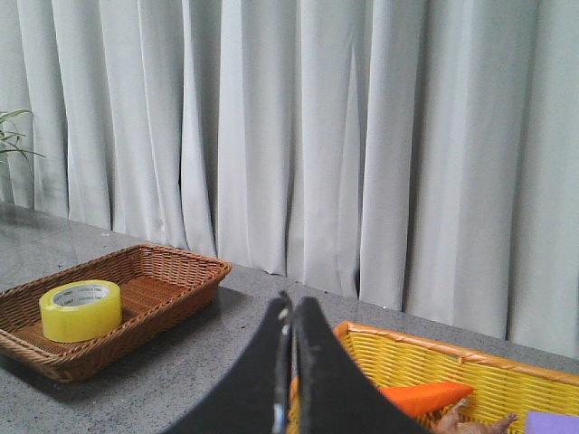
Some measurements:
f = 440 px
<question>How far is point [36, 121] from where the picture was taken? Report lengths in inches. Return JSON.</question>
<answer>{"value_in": 45.9}</answer>
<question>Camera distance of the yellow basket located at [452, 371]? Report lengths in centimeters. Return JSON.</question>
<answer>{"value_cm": 52.2}</answer>
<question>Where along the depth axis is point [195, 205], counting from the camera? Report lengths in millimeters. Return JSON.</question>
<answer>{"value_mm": 940}</answer>
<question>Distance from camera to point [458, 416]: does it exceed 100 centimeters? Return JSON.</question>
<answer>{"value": false}</answer>
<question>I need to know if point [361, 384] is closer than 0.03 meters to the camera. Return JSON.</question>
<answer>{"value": false}</answer>
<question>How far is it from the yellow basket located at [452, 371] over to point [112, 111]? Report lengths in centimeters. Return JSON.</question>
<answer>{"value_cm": 87.8}</answer>
